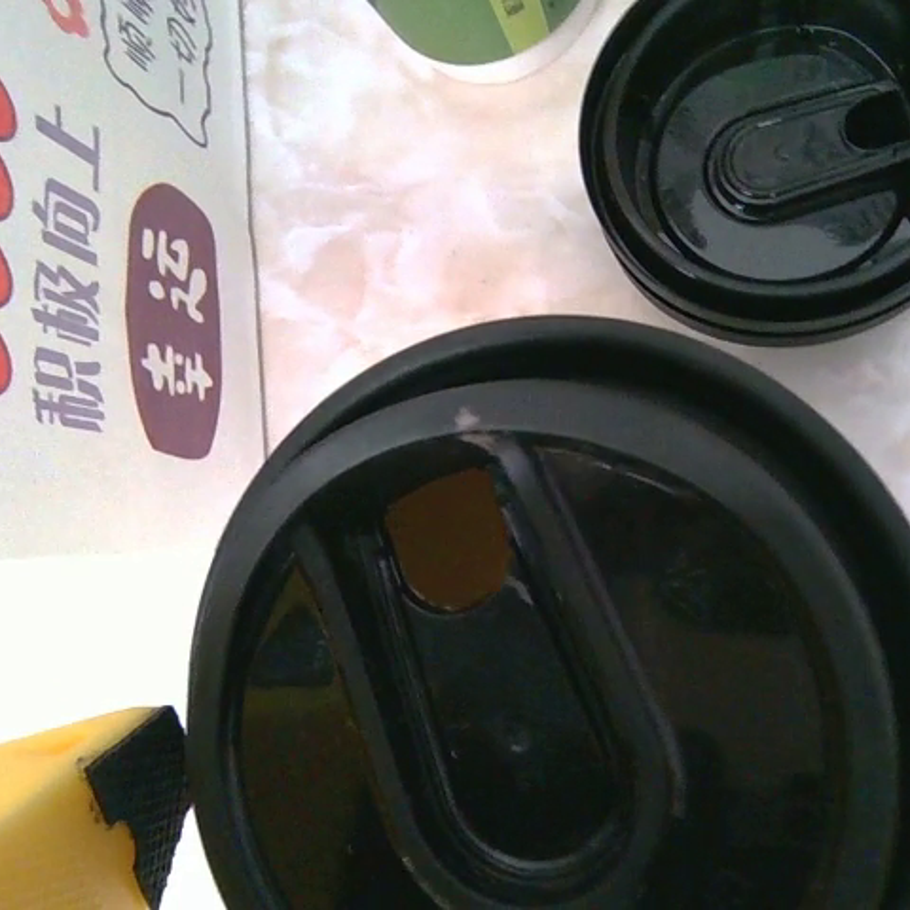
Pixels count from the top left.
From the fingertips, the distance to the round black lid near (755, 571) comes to 3.5 cm.
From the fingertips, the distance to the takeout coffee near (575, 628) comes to 2.0 cm.
